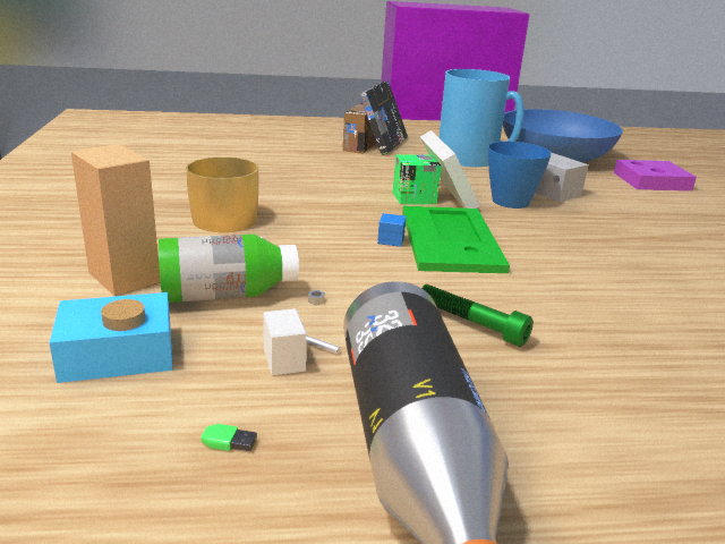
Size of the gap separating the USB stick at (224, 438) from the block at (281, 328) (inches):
2.4 inches
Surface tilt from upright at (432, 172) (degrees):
0°
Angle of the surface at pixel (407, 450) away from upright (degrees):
41°
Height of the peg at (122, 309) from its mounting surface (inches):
0.3 inches
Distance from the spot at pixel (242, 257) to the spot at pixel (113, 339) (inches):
4.9 inches
